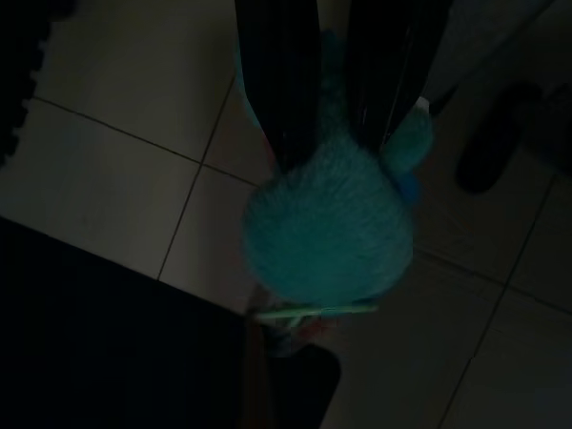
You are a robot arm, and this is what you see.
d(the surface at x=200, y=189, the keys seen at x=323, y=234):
637 mm
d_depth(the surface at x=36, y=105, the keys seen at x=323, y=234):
645 mm
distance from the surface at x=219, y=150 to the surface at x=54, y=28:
397 mm
